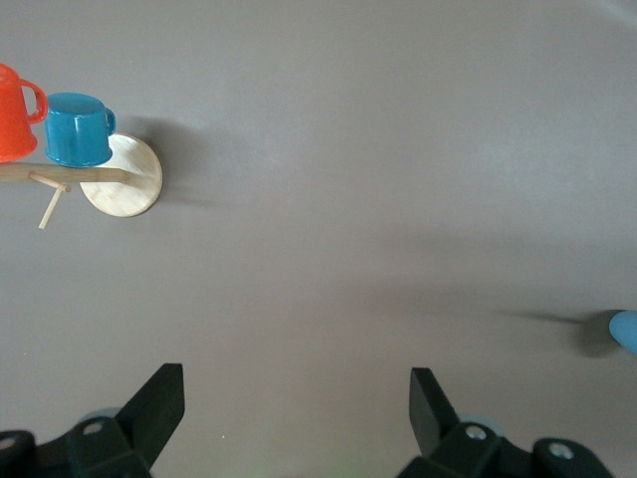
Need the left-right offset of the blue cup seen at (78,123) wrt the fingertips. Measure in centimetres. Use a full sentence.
The sideways correction needed to align the end effector with the blue cup seen at (78,123) is 27.8cm left.
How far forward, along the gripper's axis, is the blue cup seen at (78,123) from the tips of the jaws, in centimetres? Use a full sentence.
The forward distance from the fingertips along the tool axis to the blue cup seen at (78,123) is 30.4cm.
